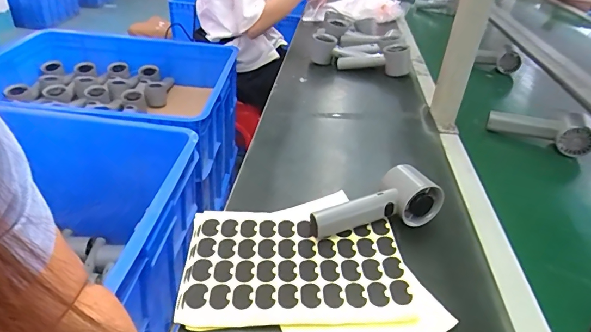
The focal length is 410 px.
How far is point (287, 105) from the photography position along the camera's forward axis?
805 millimetres

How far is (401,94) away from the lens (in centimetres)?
84.8

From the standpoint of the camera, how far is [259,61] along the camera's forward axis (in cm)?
130.8

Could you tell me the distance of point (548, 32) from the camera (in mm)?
2209

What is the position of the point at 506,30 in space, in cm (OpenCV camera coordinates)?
(77.1, -49.5, 150.7)

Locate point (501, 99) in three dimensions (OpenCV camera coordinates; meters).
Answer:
(0.464, -0.150, 0.931)

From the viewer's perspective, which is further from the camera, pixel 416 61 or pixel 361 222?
pixel 416 61

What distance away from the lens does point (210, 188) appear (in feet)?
3.39

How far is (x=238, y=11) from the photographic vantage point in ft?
3.80

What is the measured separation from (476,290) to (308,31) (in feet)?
3.30

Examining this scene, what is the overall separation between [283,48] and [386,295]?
110.6 cm

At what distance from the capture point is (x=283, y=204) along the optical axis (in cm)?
52.0

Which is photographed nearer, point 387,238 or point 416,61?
point 387,238

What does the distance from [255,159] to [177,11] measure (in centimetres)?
125.3

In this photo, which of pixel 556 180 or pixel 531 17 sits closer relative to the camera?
pixel 556 180

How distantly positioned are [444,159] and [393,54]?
0.38 m

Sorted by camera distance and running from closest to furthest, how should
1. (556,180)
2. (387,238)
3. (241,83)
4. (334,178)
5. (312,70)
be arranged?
(387,238), (334,178), (556,180), (312,70), (241,83)

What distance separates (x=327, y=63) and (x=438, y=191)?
0.61m

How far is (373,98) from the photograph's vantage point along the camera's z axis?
83.4 centimetres

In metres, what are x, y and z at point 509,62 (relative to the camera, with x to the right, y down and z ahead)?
(0.536, -0.259, 1.034)

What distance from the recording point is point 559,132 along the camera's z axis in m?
0.69

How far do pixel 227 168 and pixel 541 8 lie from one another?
74.97 inches

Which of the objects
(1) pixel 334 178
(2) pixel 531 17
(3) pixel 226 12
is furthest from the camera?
(2) pixel 531 17
